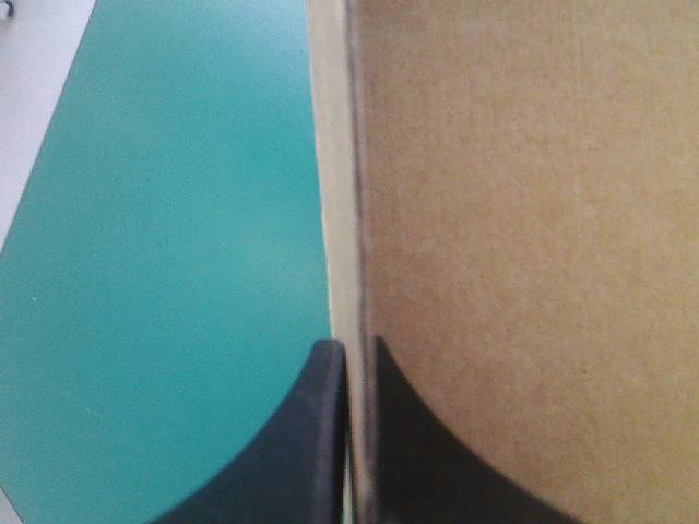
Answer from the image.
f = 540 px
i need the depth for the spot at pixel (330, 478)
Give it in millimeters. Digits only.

69

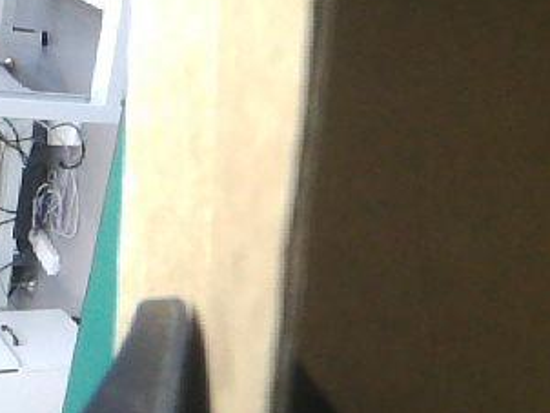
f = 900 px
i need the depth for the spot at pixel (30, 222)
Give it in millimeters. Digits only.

2508

